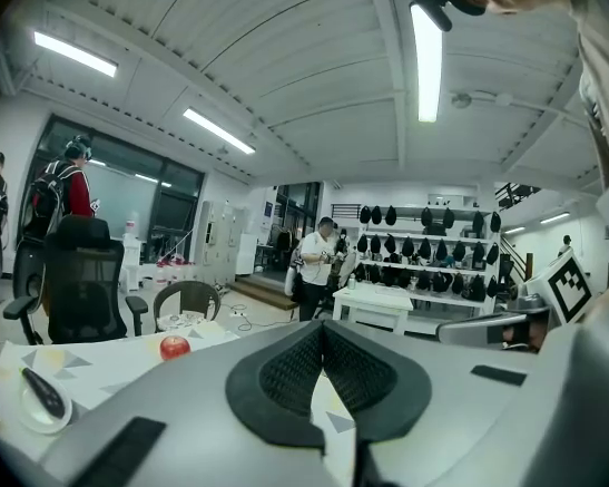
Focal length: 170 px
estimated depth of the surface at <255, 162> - 357.2 centimeters
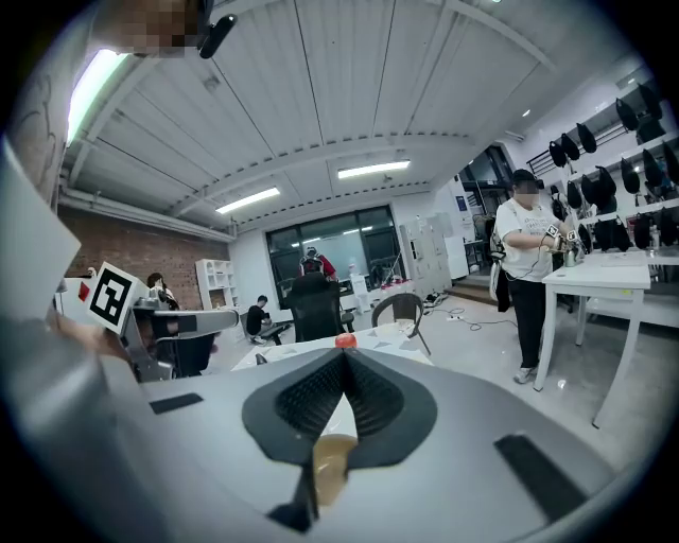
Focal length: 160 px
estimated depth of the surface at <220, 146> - 144.3 centimeters
